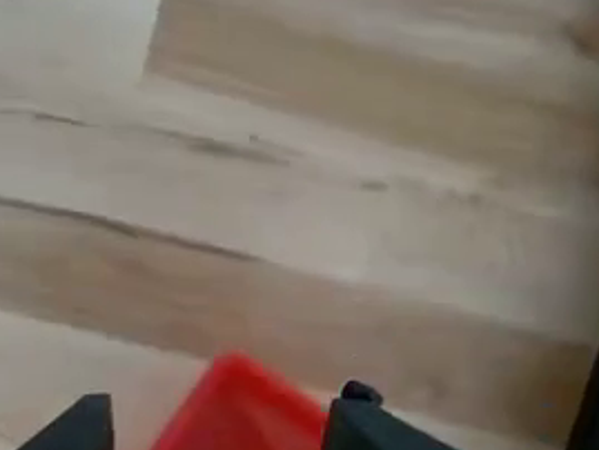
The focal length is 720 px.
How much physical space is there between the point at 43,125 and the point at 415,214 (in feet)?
0.48

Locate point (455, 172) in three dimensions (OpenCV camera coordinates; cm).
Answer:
(5.7, -1.9, 29.7)

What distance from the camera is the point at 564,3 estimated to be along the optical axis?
30.4cm

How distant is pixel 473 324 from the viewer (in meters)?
0.30

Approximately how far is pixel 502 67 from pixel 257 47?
94 mm

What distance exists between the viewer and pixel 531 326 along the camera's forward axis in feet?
1.01

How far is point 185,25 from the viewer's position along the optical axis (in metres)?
0.27

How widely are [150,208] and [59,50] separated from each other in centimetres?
6.7

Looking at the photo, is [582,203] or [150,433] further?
[582,203]

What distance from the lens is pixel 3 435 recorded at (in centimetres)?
26.2

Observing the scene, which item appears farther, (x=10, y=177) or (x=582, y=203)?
(x=582, y=203)

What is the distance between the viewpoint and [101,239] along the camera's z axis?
0.27m

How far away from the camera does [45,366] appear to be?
26.5 cm

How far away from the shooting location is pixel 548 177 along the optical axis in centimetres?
30.5

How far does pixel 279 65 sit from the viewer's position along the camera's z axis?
0.920ft

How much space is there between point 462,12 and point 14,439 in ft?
0.78

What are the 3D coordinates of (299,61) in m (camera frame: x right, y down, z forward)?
(-0.002, -0.061, 0.282)

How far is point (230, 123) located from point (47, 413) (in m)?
0.13

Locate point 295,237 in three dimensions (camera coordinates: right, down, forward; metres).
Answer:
(-0.003, 0.005, 0.284)

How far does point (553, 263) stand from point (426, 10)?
0.362 ft

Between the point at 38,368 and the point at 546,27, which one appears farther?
the point at 546,27
